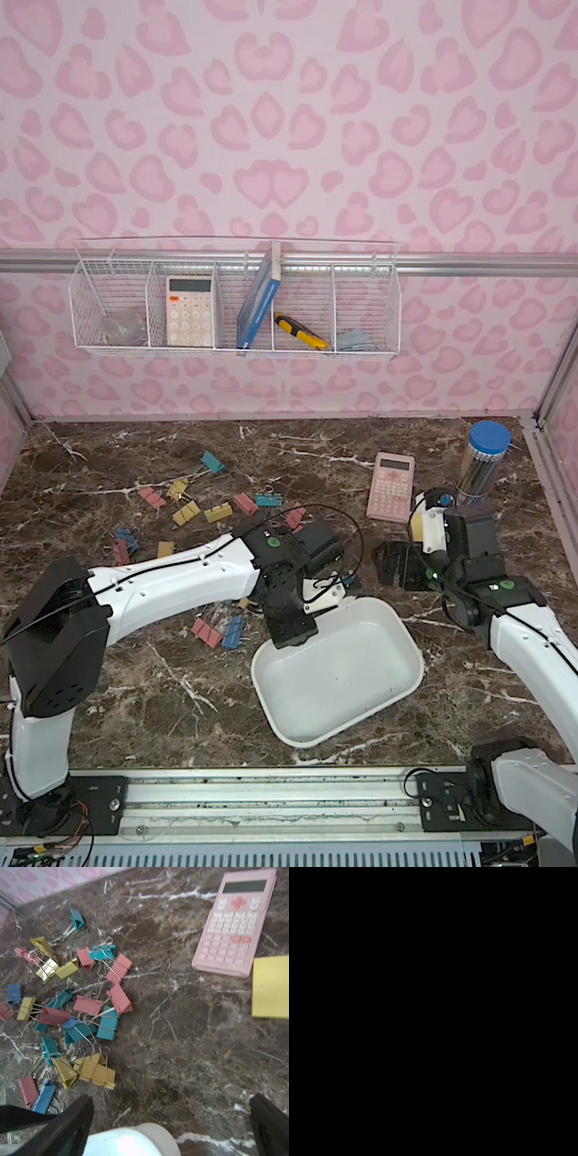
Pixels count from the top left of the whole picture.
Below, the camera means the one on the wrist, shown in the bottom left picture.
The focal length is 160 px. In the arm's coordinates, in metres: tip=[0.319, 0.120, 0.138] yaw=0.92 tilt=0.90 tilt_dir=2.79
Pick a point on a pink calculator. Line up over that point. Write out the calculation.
Pink calculator: at (234, 923)
Spot straight below the gripper: (204, 1092)
Offset right in the image ~ 0.065 m
Offset up in the image ~ 0.209 m
Image right, in the arm's axes = (cos(yaw), sin(yaw)) = (cos(0.92), sin(0.92)) = (0.606, 0.796)
Image up, in the arm's axes = (-sin(yaw), cos(yaw)) = (-0.796, 0.606)
Move = offset right * image right + offset up * image up = 0.065 * (0.606, 0.796) + 0.209 * (-0.796, 0.606) = (-0.127, 0.178) m
Target = tip + move = (0.319, 0.120) + (-0.127, 0.178) = (0.192, 0.298) m
Length of the move = sqrt((-0.127)**2 + 0.178**2) = 0.219 m
Lined up already (within 0.02 m)? 0.219 >= 0.02, so no
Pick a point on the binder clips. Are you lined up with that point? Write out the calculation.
Binder clips: at (88, 1004)
Spot straight below the gripper: (204, 1092)
Offset right in the image ~ -0.192 m
Offset up in the image ~ 0.129 m
Image right, in the arm's axes = (cos(yaw), sin(yaw)) = (cos(0.92), sin(0.92)) = (0.606, 0.796)
Image up, in the arm's axes = (-sin(yaw), cos(yaw)) = (-0.796, 0.606)
Move = offset right * image right + offset up * image up = -0.192 * (0.606, 0.796) + 0.129 * (-0.796, 0.606) = (-0.219, -0.075) m
Target = tip + move = (0.319, 0.120) + (-0.219, -0.075) = (0.100, 0.045) m
Length of the move = sqrt((-0.219)**2 + (-0.075)**2) = 0.231 m
Lined up (within 0.02 m)? 0.231 >= 0.02, so no
